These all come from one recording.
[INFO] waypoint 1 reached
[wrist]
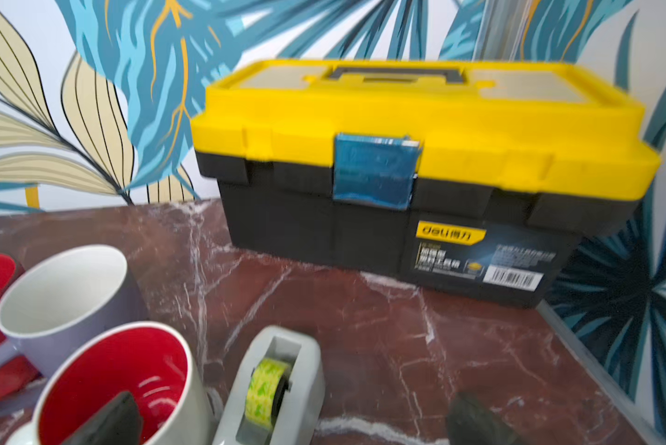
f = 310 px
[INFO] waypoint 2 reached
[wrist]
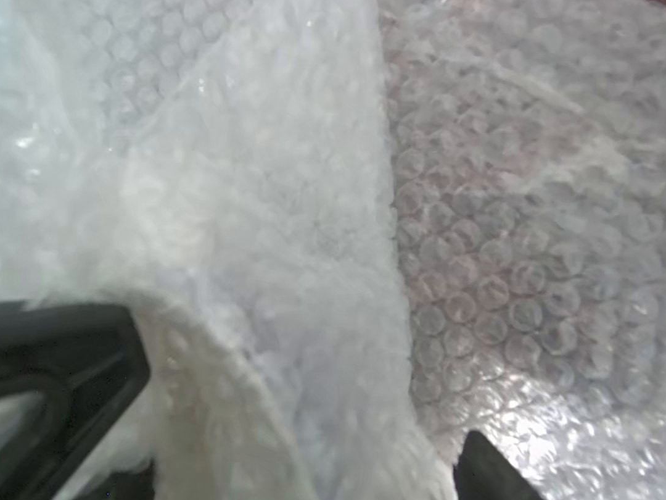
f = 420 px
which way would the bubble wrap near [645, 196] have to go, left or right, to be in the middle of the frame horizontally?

left

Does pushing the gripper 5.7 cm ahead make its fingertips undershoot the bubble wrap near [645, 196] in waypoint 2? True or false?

false

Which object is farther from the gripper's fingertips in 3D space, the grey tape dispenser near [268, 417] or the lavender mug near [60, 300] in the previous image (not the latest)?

the lavender mug

